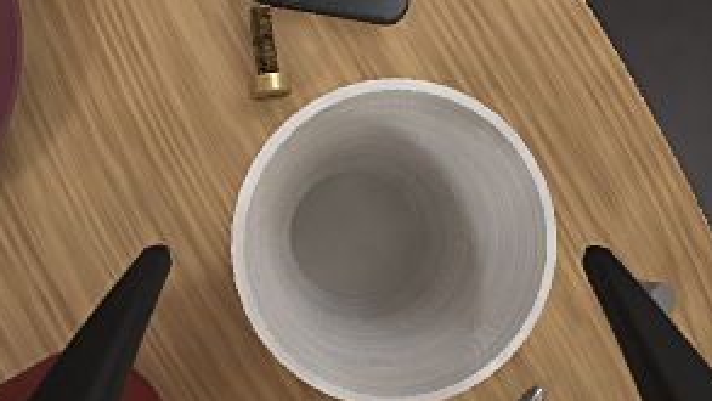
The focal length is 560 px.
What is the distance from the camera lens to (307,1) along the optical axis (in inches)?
9.32

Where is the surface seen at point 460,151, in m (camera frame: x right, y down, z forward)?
(0.033, -0.015, 0.174)

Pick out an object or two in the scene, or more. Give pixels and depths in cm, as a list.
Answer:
- bolt (266, 57): 22.8 cm
- cup (394, 244): 24.2 cm

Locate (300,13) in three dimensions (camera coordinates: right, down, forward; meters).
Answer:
(-0.026, -0.085, 0.245)

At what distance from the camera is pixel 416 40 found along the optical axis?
251 millimetres

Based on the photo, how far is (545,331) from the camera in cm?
25.5

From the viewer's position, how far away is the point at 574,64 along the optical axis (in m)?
0.262

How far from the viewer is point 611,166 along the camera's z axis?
0.262m

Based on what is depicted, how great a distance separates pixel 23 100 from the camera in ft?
0.742

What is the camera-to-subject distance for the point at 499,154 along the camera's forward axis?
0.157 metres

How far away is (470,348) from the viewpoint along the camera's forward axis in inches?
6.22
